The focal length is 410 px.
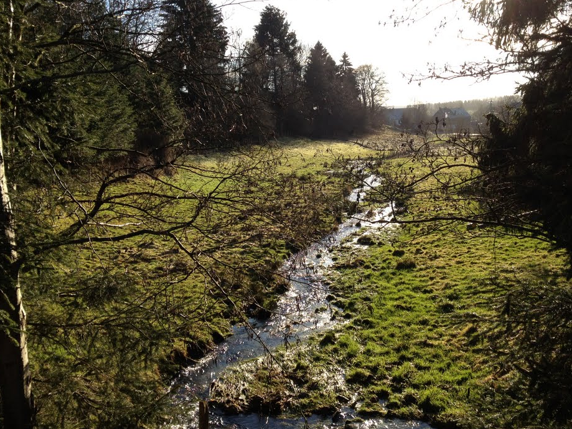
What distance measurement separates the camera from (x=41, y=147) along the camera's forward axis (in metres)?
4.23

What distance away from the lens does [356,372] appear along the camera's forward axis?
7585 mm

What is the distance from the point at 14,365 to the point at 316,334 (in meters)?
6.27

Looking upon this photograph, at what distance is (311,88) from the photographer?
5.88 metres

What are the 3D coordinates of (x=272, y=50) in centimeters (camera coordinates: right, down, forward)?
(-13, -167, 414)

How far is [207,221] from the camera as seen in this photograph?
4453 mm

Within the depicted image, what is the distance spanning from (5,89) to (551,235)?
16.1 feet

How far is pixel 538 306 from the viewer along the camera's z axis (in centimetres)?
448

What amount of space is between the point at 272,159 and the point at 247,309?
20.2 feet

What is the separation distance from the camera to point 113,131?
45.7 feet

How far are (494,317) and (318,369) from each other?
3.84 m

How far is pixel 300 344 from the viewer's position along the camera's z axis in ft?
27.5

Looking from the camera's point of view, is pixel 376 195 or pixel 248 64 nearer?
pixel 248 64

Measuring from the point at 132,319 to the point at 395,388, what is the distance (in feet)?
16.5

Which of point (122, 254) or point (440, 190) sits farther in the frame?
point (122, 254)

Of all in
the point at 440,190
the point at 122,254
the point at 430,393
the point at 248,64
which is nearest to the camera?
the point at 248,64

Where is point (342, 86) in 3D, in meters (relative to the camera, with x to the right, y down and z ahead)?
(1.14, -2.57, 8.14)

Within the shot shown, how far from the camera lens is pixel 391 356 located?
8014 mm

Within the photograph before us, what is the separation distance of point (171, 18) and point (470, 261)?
10.9 m

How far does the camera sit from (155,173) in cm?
534

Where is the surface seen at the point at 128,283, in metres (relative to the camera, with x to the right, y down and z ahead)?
(-1.66, 0.73, 4.35)

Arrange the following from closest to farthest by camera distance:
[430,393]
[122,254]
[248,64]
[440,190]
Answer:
1. [248,64]
2. [440,190]
3. [122,254]
4. [430,393]

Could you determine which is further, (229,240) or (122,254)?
(122,254)
